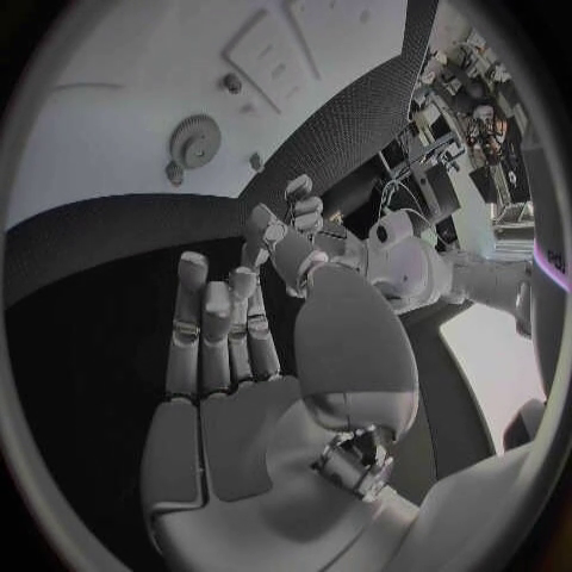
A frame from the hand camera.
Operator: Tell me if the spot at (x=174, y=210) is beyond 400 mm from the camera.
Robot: no
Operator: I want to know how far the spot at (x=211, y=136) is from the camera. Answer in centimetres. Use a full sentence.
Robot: The estimated depth of the spot at (x=211, y=136) from the camera is 14.1 cm.
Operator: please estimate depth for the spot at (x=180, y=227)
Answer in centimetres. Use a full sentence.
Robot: The depth of the spot at (x=180, y=227) is 27.9 cm.
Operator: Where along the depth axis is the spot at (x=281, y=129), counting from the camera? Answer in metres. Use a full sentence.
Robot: In this image, the depth of the spot at (x=281, y=129) is roughly 0.208 m.
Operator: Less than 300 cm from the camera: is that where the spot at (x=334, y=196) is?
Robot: yes
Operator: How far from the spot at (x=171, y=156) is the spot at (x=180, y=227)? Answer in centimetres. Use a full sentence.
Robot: The distance of the spot at (x=180, y=227) from the spot at (x=171, y=156) is about 16.0 cm.
